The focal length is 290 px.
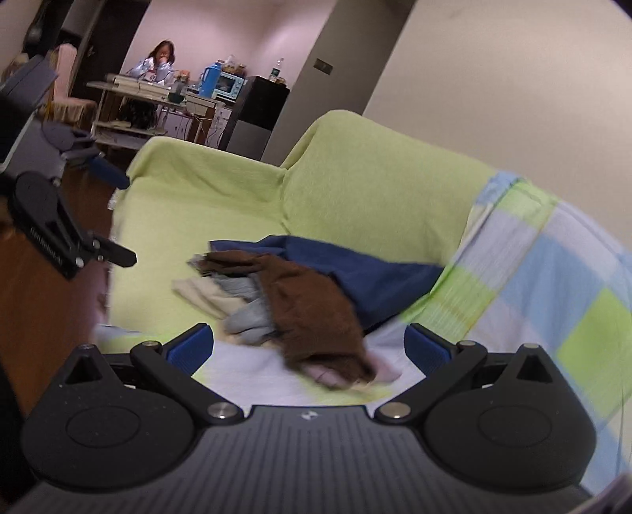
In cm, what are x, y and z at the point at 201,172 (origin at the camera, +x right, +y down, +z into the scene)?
(-47.1, -37.8, 112.5)

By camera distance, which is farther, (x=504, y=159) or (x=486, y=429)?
(x=504, y=159)

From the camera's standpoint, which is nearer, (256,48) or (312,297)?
(312,297)

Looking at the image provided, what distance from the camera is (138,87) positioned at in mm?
2290

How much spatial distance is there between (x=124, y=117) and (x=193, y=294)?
11.326 feet

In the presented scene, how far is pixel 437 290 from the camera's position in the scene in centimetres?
54.8

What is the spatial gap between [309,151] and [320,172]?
0.187 metres

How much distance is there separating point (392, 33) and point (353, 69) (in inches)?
26.13

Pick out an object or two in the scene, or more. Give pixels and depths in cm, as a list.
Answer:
- brown garment (312, 312): 47.0 cm
- black fridge (257, 115): 269.8 cm
- person (156, 59): 257.6 cm
- cluttered table (134, 87): 226.3 cm
- blue garment (363, 269): 63.1 cm

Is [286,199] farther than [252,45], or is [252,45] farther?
[252,45]

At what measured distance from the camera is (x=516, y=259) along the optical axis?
0.455 meters

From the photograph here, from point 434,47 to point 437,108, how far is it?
1.479 feet

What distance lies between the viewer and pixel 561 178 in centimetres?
61.4

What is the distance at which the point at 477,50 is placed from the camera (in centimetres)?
90.9

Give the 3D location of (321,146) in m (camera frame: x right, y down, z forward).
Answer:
(0.028, -0.465, 1.121)

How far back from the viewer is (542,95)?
67.1cm

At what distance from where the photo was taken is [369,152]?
35.71 inches

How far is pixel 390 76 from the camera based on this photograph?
1.349 meters
